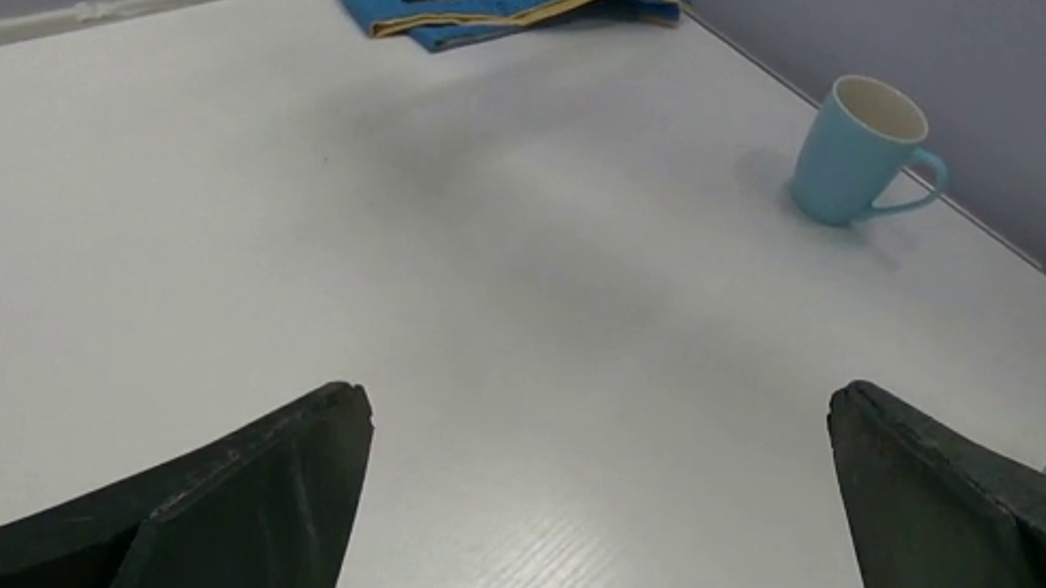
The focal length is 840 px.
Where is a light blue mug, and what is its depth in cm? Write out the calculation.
Pixel: (858, 153)
Endpoints: (844, 75), (873, 207)
Size in the image = √((873 - 844)² + (207 - 75)²) = 135 px
Physical size ≈ 10.9 cm
Depth = focal length × physical size / size in the image = 840 × 10.9 / 135 = 67.8 cm
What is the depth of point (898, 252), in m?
0.714
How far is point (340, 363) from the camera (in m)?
0.471
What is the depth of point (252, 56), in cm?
62.2
